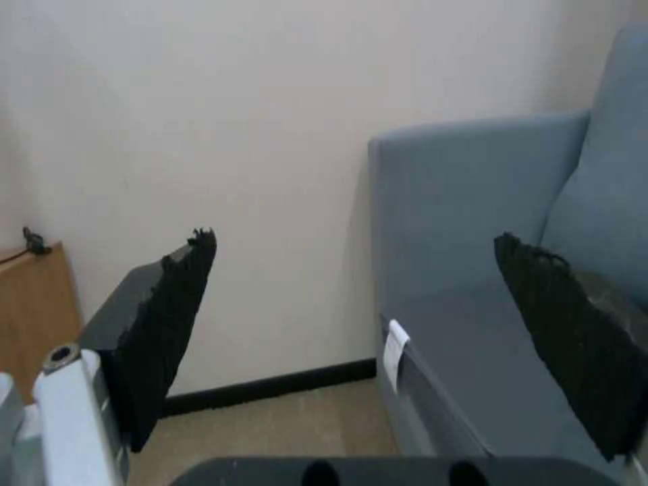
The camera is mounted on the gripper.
Please tell me whether the point at (x=279, y=415) or the point at (x=622, y=277) is farther from the camera.
Answer:
point at (x=279, y=415)
What's the z-distance of the point at (x=329, y=330) from the camera? I need it in meters.
Answer:
1.002
What's the distance to the point at (x=67, y=103) from the camera position? I need it in meters.
Answer:
0.814
Looking at this photo, what's the depth of the point at (x=524, y=62)? I need it in meters.
Answer:
0.925
